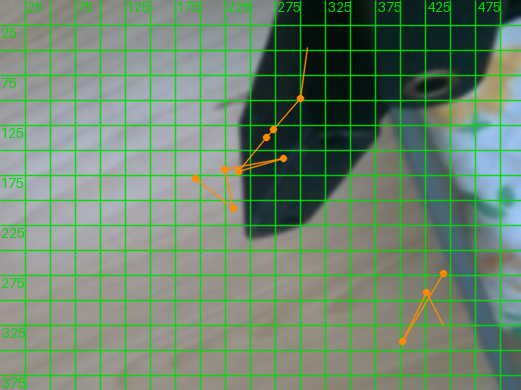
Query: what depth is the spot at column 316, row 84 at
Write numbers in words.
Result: seven centimetres
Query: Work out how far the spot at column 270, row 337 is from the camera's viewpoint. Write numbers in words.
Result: twenty-eight centimetres
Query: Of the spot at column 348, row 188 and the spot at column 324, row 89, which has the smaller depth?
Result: the spot at column 324, row 89
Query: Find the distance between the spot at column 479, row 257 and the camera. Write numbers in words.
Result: twenty-three centimetres
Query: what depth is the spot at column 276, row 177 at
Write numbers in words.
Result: eight centimetres
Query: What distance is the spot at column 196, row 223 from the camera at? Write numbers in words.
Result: twenty-four centimetres
